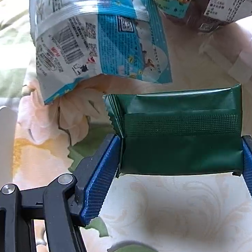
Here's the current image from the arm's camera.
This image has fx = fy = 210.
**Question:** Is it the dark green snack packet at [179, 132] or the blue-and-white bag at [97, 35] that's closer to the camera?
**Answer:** It's the dark green snack packet.

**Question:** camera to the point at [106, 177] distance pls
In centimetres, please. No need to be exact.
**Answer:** It's roughly 10 centimetres from the lens.

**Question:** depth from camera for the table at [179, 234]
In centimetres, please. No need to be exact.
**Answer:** Roughly 15 centimetres.

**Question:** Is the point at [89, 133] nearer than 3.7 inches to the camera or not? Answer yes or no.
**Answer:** No.

